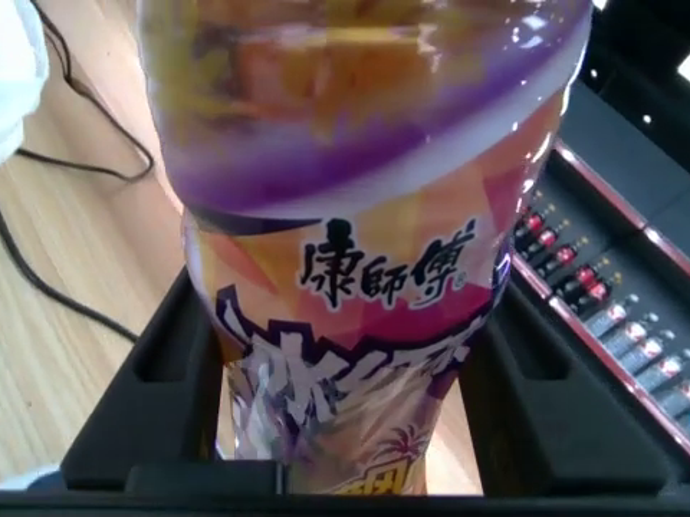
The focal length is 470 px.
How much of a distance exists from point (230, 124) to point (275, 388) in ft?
0.169

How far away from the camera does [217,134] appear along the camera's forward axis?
0.204 ft

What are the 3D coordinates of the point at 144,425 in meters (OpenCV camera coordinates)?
(-0.031, 0.026, 0.070)

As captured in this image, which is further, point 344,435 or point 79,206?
point 79,206

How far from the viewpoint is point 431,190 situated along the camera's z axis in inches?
2.52

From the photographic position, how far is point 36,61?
0.312 metres

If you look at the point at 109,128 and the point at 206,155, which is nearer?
the point at 206,155

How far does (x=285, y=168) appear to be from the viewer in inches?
2.44

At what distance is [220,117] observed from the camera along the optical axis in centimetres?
6.1

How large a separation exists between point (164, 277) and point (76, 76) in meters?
0.347

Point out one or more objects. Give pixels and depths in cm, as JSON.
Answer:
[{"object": "bottle", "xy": [347, 214], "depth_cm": 6.5}]

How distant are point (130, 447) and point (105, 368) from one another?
25.0 cm

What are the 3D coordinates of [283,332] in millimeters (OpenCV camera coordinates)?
(-10, 13, 79)

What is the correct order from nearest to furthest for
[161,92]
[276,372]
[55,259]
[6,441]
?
1. [161,92]
2. [276,372]
3. [6,441]
4. [55,259]

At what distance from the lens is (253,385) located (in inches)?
3.63

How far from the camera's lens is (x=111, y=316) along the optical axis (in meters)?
0.320

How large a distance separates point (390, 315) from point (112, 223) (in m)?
0.396

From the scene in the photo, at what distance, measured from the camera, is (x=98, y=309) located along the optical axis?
0.314m
